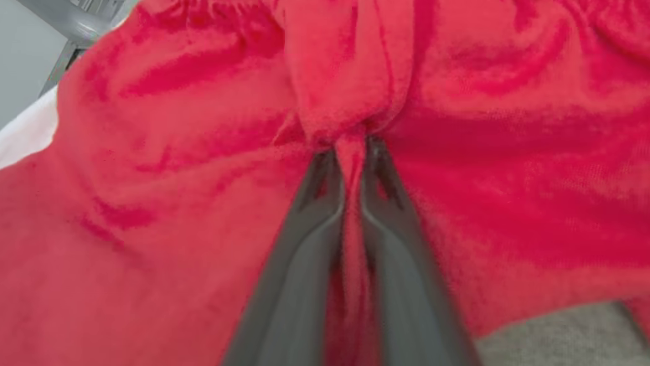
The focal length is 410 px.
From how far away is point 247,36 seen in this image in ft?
0.50

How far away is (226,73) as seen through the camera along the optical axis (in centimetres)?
15.8

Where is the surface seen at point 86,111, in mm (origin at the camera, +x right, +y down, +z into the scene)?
(-97, -29, 166)

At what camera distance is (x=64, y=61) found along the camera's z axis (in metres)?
0.57

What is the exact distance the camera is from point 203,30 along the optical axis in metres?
0.16

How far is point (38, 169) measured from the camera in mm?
165

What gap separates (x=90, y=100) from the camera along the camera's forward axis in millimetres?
169

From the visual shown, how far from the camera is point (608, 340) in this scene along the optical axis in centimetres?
8.9

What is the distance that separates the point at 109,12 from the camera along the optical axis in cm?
59.0

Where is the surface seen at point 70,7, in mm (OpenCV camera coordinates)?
(-353, -242, 541)

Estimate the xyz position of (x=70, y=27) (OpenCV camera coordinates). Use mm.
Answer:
(-354, -216, 546)

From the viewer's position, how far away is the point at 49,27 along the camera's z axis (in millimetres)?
543
